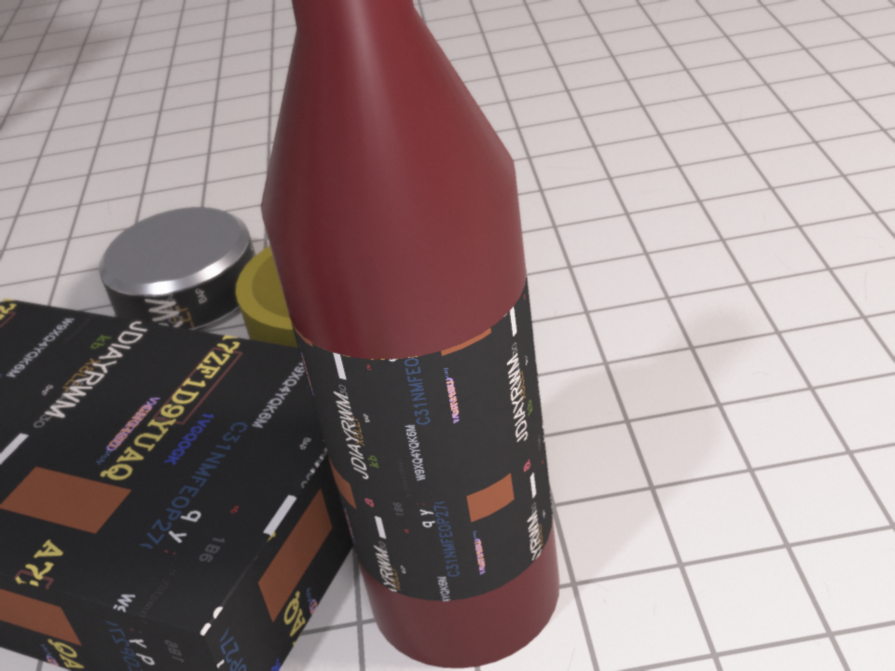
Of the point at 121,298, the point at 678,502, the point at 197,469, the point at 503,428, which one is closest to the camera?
the point at 503,428

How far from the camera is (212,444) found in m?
0.436

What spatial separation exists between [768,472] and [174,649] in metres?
0.250

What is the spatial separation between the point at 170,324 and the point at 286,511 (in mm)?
219

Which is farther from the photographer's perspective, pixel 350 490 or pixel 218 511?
pixel 218 511

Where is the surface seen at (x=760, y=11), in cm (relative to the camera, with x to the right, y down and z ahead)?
(23.9, -24.8, 83.1)

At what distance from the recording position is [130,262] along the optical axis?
59.6 cm

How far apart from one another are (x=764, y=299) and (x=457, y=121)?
30.7 centimetres

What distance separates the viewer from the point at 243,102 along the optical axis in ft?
2.707

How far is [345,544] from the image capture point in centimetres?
45.0

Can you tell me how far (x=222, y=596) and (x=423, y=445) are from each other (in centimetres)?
9.8

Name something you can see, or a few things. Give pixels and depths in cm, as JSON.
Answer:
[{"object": "can", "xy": [177, 267], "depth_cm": 58.5}]

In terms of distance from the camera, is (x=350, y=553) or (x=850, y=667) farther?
(x=350, y=553)

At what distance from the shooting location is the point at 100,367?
48.6 cm

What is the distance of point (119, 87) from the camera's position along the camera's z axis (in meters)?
0.881

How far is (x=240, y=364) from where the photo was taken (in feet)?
1.556

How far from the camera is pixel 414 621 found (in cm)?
39.2

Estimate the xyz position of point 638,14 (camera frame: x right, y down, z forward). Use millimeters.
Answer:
(151, -254, 857)
